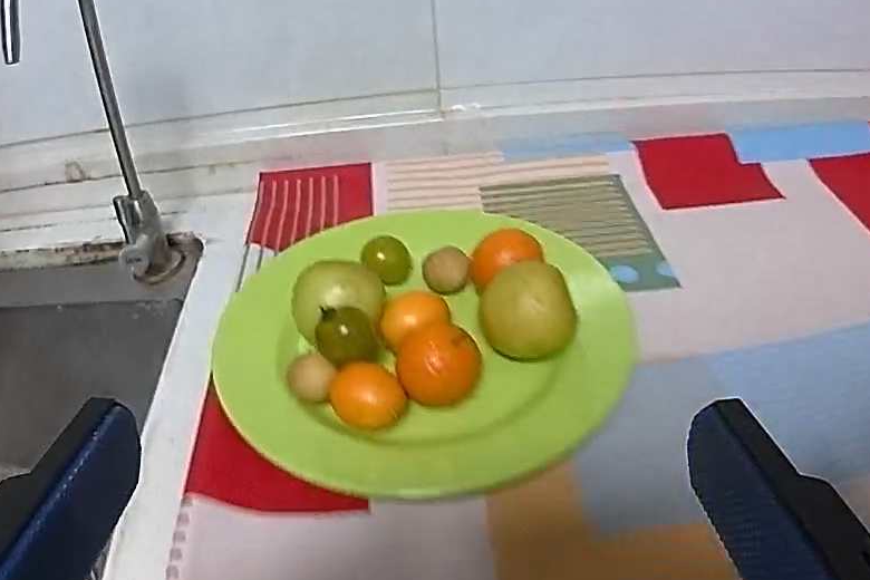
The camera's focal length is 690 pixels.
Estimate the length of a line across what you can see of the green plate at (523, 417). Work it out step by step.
Real size ≈ 21.7 cm
Edge pixels: (212, 362), (636, 348)
Size in the image = sqrt((636 - 212)^2 + (362 - 348)^2) = 424 px
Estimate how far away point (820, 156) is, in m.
0.504
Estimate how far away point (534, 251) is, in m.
0.375
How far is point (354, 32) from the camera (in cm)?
49.8
